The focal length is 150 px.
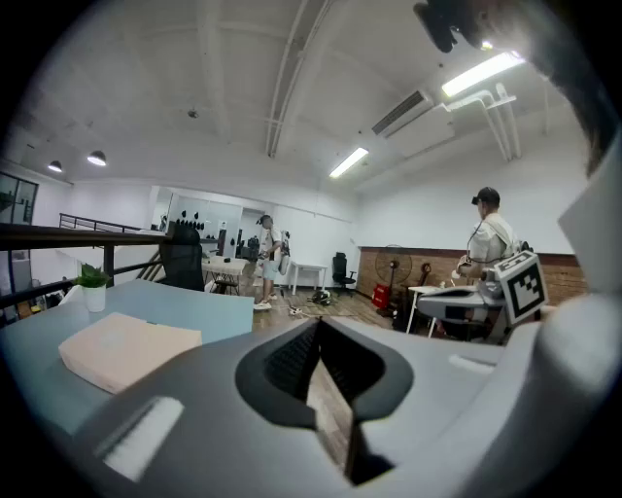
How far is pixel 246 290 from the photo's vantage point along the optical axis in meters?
2.904

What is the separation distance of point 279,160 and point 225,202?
2.476 meters

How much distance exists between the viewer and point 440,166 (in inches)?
84.50

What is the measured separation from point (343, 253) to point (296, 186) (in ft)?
7.481

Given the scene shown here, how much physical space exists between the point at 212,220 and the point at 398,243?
5.648 metres

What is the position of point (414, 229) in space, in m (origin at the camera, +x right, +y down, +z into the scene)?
(2.087, -0.352, 2.700)

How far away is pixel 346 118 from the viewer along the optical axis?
2060 mm

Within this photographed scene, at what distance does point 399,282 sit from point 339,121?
344.4cm

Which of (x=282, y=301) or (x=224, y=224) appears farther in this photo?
(x=224, y=224)

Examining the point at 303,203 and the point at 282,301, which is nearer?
the point at 282,301

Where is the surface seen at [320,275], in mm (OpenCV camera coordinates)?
(159, 806, 3897)

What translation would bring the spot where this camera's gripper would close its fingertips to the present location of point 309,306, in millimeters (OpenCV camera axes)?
(-99, 1101, 2535)

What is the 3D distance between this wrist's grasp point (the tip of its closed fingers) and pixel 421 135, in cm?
266.6

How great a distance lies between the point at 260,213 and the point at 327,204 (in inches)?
101.40

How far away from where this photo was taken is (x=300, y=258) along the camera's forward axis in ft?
12.475

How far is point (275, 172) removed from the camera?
11.590 ft

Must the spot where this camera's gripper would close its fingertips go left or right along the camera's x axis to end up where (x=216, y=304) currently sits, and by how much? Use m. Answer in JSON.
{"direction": "left", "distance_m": 0.506}

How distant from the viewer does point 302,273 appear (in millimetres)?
3729

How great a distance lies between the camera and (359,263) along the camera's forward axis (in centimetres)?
433.7

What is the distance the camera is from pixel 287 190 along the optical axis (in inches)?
144.21

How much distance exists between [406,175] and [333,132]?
6.389 ft

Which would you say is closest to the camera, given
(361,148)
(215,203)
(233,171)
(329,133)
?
(361,148)

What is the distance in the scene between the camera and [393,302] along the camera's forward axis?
114.76 inches

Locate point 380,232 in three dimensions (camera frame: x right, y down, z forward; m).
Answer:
(1.706, -0.336, 3.583)

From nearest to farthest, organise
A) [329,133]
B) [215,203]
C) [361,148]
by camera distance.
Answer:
[361,148]
[329,133]
[215,203]

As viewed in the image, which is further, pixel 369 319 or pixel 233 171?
pixel 233 171

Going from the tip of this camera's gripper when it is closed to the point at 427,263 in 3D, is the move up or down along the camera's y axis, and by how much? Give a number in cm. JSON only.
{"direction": "down", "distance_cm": 26.2}
